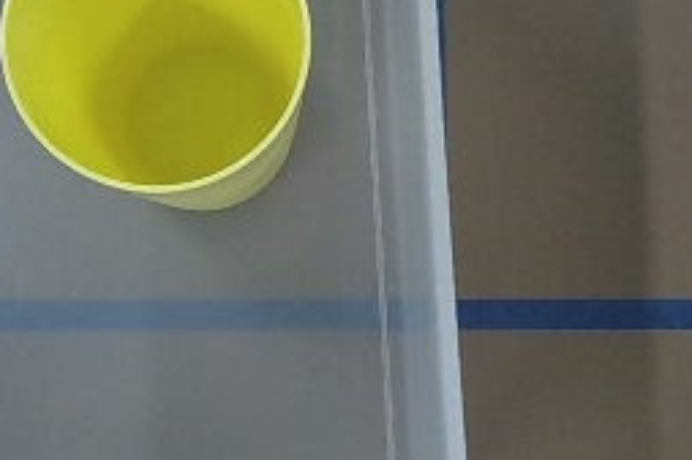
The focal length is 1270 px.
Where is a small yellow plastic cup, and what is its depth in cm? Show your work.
Pixel: (156, 17)
Endpoints: (6, 4), (305, 79)
Apparent span = √((305 − 6)² + (79 − 4)²) = 308 px
Physical span ≈ 8.7 cm
Depth = focal length × physical span ÷ apparent span = 1270 × 8.7 ÷ 308 = 35.9 cm
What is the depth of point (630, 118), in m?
0.405
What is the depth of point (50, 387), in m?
0.395
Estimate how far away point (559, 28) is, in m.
0.405
